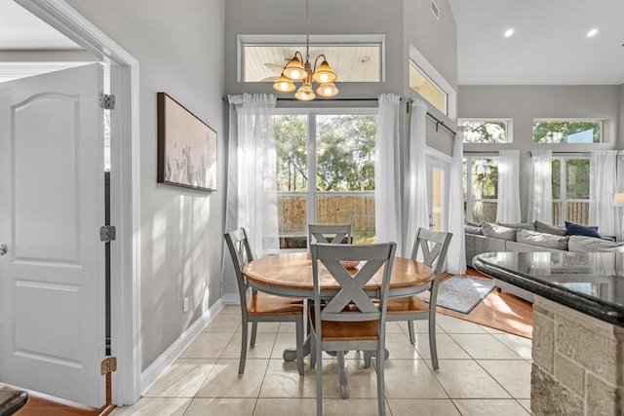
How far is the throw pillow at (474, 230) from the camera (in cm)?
574.6
